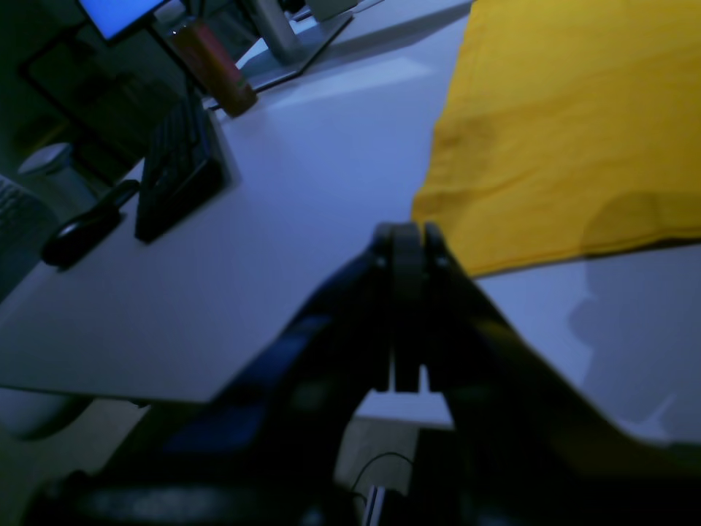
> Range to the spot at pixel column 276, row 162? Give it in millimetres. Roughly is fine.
440 mm
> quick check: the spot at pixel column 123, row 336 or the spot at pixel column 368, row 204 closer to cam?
the spot at pixel column 368, row 204
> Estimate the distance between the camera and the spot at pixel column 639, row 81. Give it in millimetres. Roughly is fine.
224 mm
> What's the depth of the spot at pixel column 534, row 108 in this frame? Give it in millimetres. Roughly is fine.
262 mm
